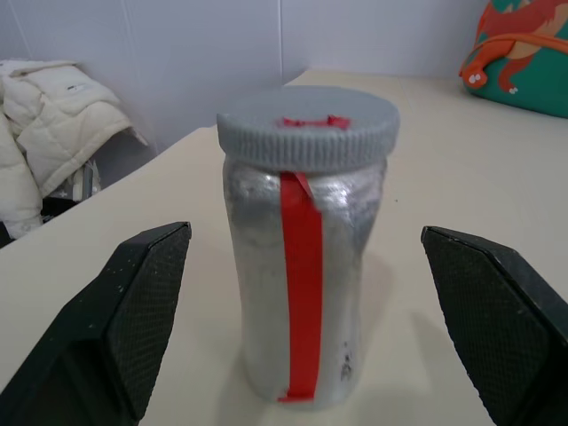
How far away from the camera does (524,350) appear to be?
0.06 meters

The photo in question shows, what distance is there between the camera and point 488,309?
0.238ft

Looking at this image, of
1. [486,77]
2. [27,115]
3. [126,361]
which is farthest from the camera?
[27,115]

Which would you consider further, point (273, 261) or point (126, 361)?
point (273, 261)

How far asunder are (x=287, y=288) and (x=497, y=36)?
1.722ft

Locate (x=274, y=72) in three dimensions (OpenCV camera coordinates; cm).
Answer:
(-1.6, -29.7, 74.0)

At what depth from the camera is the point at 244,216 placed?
8.8cm

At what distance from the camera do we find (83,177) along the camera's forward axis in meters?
0.82

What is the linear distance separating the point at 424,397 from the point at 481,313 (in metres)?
0.06

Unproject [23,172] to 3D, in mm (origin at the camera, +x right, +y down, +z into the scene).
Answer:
(-577, -90, 777)

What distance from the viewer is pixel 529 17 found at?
0.43 meters

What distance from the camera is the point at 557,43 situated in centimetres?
41.2

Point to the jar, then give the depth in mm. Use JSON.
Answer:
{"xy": [303, 266], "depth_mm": 90}

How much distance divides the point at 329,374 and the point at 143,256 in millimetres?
78

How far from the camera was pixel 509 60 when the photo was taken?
451 millimetres

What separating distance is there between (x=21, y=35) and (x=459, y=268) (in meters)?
1.05

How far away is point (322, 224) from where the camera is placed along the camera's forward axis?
0.08m

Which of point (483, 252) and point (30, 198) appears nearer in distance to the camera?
point (483, 252)
